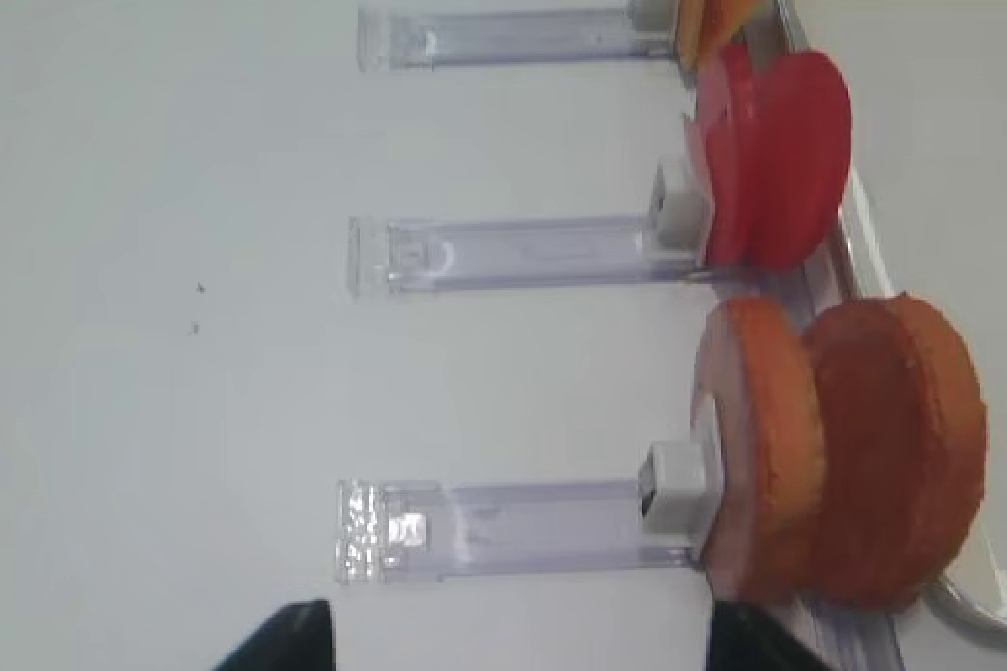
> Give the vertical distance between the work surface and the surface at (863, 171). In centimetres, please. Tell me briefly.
Its height is 0.0 cm.
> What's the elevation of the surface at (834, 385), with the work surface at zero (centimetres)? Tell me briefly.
It's 6.2 cm up.
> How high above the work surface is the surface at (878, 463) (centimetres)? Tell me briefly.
Its height is 7.0 cm.
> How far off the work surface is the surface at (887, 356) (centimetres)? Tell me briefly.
Its height is 8.7 cm.
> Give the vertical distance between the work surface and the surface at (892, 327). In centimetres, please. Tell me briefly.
It's 9.3 cm up.
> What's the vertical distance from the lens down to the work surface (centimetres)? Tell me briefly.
The camera is at 32.0 cm.
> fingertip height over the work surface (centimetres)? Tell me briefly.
The drop is 20.1 cm.
